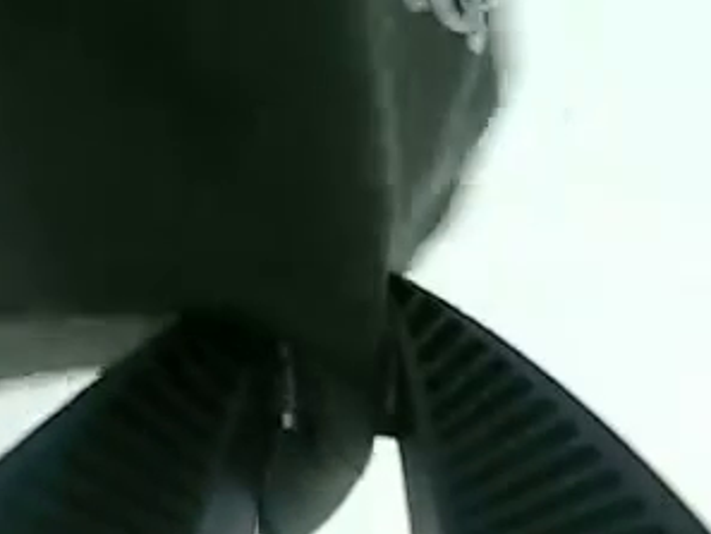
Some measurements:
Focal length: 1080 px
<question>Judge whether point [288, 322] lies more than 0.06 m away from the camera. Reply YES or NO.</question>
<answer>YES</answer>
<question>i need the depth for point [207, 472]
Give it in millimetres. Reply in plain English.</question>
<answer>Along the camera's viewing axis, point [207, 472] is 101 mm out.</answer>
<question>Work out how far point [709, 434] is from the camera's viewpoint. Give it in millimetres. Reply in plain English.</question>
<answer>Along the camera's viewing axis, point [709, 434] is 278 mm out.</answer>
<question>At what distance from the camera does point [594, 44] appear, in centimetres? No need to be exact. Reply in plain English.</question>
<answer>Relative to the camera, point [594, 44] sits at a depth of 24 cm.</answer>
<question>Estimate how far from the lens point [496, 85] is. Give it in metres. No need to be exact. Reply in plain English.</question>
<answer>In this image, the depth of point [496, 85] is roughly 0.24 m.</answer>
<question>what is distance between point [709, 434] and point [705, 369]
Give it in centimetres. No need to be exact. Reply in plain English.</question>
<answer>The estimated distance from point [705, 369] to point [709, 434] is 2 cm.</answer>
